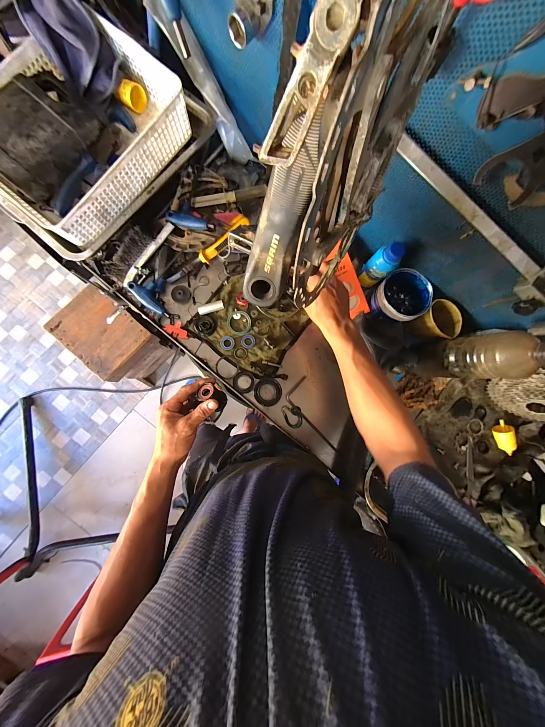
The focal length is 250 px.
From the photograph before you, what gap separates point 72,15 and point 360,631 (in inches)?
33.57

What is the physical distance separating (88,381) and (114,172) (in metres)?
1.21

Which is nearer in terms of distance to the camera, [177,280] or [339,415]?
[177,280]

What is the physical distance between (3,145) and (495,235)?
75.0cm

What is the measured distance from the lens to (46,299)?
51.39 inches

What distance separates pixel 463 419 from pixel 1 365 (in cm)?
193.8

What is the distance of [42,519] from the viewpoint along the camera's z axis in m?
1.19

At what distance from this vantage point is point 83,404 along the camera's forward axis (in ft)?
4.23

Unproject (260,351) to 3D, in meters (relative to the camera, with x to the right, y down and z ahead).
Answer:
(-0.028, -0.026, 0.558)

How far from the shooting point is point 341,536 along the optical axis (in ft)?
0.81

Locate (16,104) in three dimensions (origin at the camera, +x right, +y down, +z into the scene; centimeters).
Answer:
(-40.8, -41.3, 40.1)

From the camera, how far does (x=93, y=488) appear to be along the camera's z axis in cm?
129.0

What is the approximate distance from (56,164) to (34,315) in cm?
122.5

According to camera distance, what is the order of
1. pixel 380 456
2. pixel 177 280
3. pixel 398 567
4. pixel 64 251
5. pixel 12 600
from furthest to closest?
pixel 12 600 > pixel 177 280 > pixel 64 251 > pixel 380 456 > pixel 398 567

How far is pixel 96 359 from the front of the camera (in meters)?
0.95

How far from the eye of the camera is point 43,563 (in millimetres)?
1186

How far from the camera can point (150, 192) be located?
0.47 meters

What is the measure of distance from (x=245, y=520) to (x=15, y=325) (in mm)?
1663

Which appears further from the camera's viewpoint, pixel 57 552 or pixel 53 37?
pixel 57 552

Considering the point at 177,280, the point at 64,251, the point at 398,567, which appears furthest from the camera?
the point at 177,280

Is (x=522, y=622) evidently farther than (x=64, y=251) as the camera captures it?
No

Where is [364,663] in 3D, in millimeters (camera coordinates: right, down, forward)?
(55, 180, 151)

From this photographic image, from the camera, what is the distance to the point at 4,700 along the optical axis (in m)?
0.23
